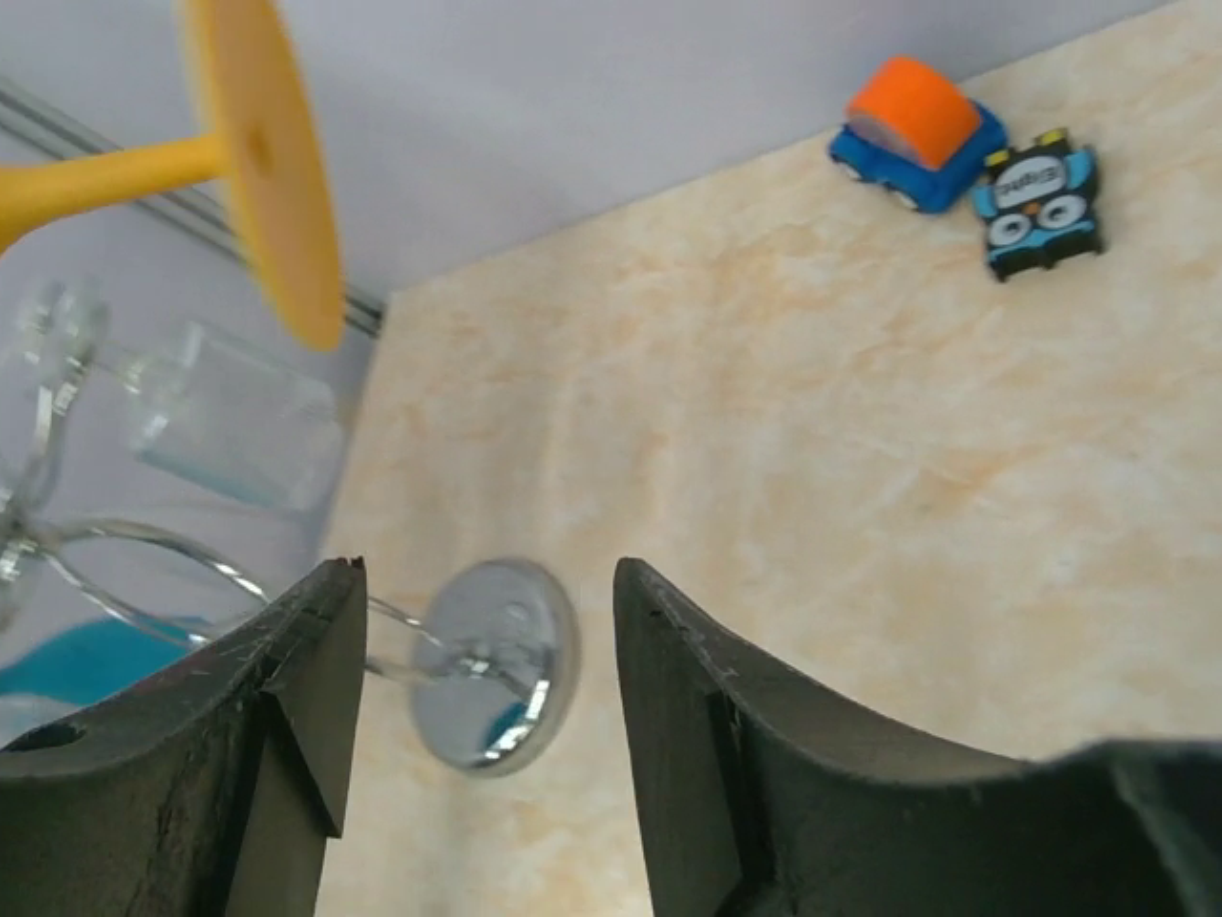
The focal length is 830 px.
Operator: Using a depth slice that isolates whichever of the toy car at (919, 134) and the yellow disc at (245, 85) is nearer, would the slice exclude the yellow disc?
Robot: No.
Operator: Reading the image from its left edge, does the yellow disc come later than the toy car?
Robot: No.
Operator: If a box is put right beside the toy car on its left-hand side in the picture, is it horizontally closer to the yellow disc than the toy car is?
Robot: Yes.
